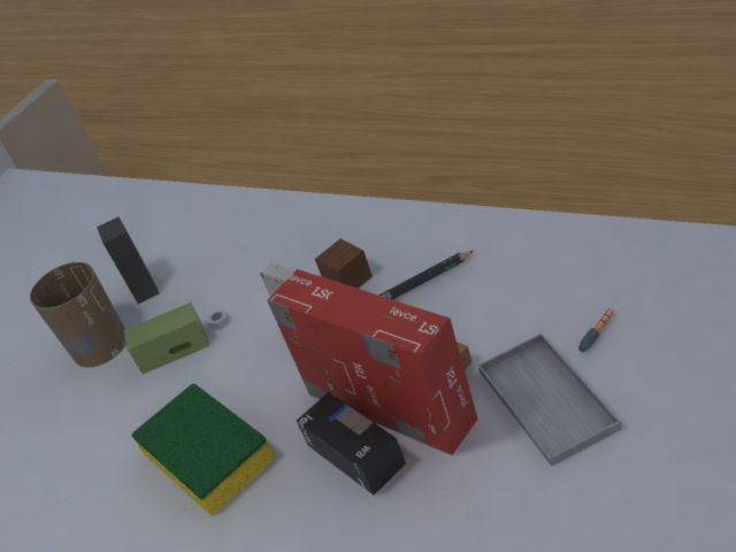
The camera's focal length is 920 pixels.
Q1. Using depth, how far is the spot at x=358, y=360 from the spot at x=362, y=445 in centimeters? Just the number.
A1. 6.9

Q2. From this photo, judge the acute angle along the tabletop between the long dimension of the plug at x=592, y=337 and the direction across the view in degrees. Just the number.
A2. 50

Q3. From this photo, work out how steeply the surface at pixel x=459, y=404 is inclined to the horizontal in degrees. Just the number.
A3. 90

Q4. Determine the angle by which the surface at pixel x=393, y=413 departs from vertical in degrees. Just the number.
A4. 0

